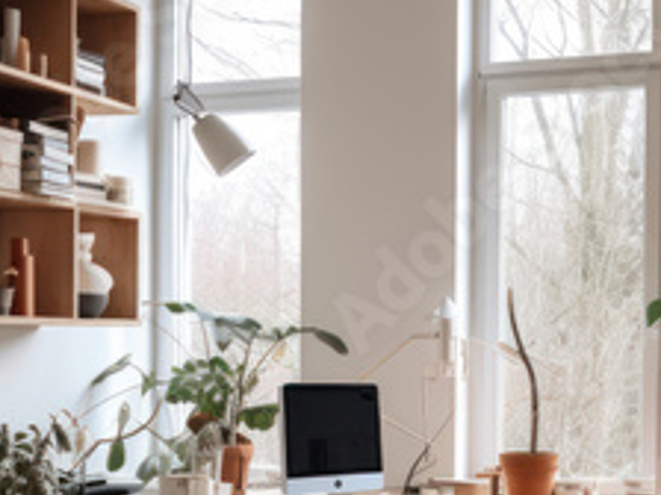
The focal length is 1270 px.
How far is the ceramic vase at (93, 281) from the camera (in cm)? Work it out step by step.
Opposite edges: (92, 234), (92, 319)
Physical span: about 26.2 cm
Span in pixels = 319 - 234 = 85 px
Depth = focal length * physical span / span in pixels = 1270 * 26.2 / 85 = 391.5 cm
